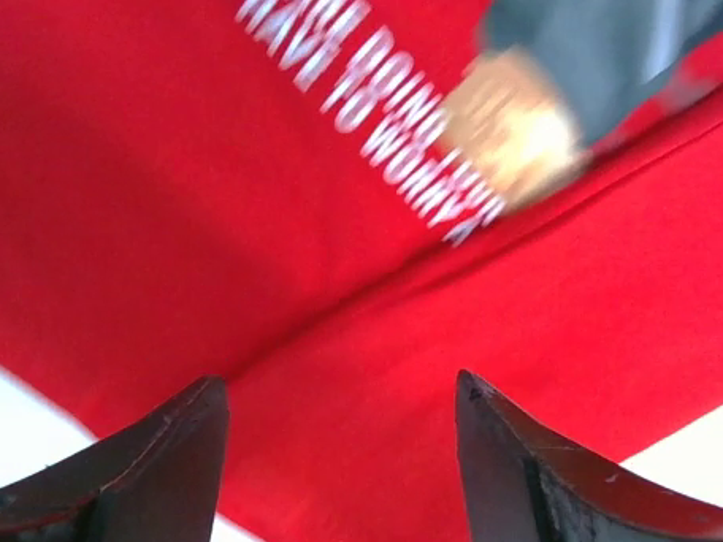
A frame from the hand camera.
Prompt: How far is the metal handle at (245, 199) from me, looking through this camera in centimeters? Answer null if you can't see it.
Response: null

Prompt: If I'm looking through this camera, how far away is the red cloth at (138, 168) in centimeters? Answer null if you can't see it.
Response: 17.7

